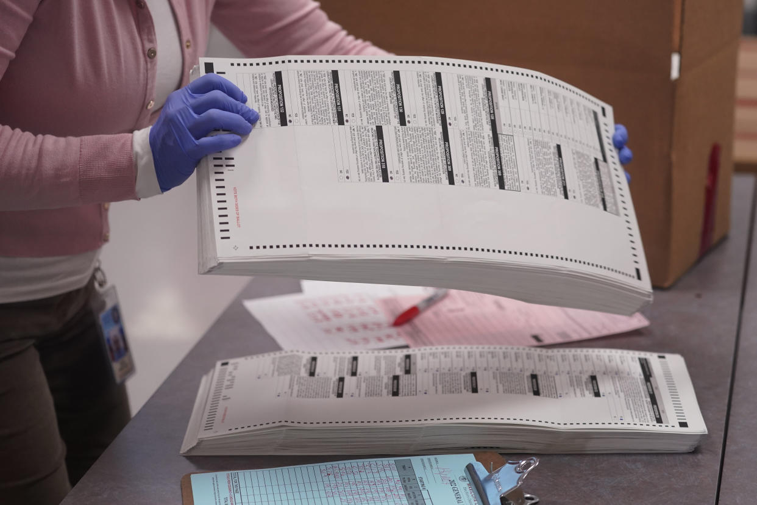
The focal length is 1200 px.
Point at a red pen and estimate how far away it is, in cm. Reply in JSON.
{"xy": [419, 307], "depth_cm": 157.4}
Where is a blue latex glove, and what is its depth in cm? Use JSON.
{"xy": [195, 125], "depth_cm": 120.3}
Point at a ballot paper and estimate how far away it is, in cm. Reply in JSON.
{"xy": [447, 402], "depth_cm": 130.4}
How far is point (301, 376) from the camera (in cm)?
137.2
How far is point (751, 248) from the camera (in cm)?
179.1
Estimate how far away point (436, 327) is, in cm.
153.4
